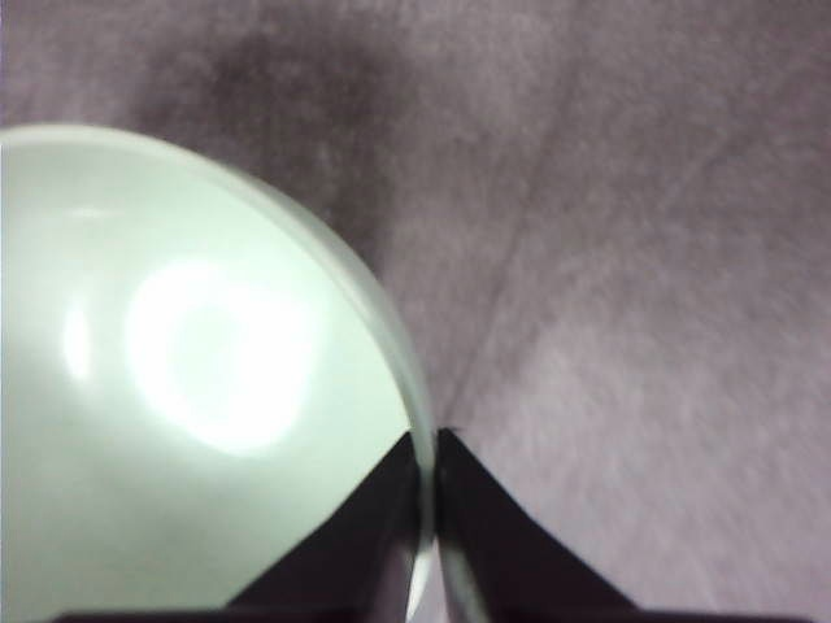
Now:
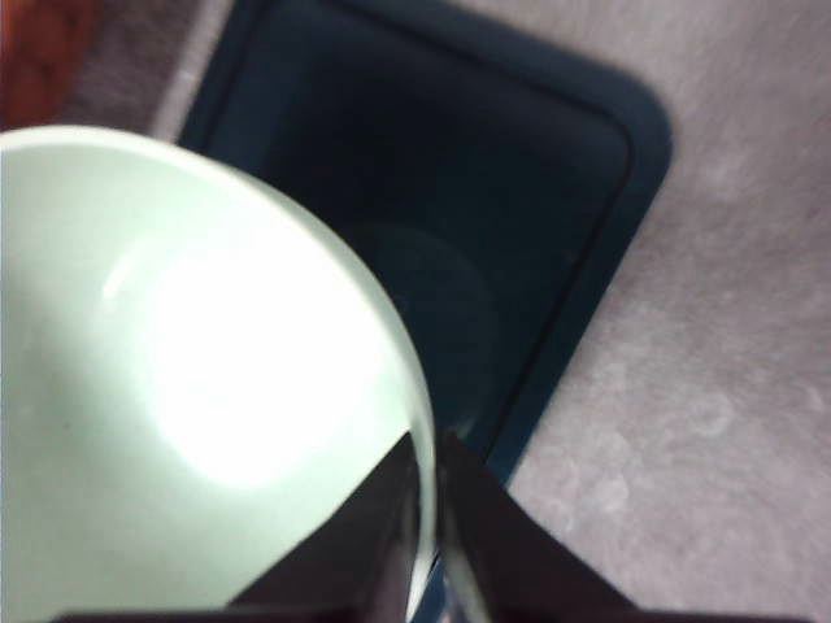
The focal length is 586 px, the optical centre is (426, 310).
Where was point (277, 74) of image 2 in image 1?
out of view
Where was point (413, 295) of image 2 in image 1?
out of view
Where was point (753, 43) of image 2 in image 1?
out of view
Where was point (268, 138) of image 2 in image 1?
out of view
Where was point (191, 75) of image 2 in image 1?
out of view
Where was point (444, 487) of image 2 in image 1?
on the gripper
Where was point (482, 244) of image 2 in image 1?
out of view
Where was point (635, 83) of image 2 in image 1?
out of view
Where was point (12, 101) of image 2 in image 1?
out of view
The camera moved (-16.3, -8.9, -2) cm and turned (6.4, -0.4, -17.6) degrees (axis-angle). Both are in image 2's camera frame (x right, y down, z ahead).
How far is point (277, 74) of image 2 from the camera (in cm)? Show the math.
In image 1: out of view, so can't triangulate
Depth by eye ~ 20.8 cm
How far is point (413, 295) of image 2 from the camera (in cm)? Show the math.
In image 1: out of view, so can't triangulate
Depth by eye ~ 20.3 cm
